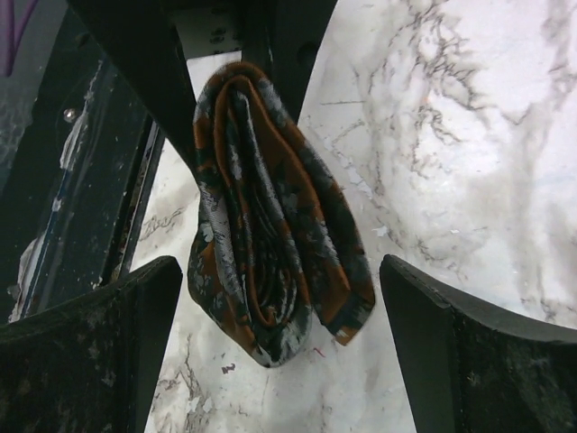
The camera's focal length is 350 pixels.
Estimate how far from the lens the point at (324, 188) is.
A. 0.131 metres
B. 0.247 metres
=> A
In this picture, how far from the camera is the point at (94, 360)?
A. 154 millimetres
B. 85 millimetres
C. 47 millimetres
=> B
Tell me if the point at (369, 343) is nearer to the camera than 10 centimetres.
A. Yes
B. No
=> B
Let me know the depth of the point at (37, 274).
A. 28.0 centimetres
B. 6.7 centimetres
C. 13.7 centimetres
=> A
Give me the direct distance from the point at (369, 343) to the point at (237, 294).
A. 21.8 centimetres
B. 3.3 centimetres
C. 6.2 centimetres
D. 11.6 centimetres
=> D
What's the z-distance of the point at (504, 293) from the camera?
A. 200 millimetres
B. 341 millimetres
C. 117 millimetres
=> A
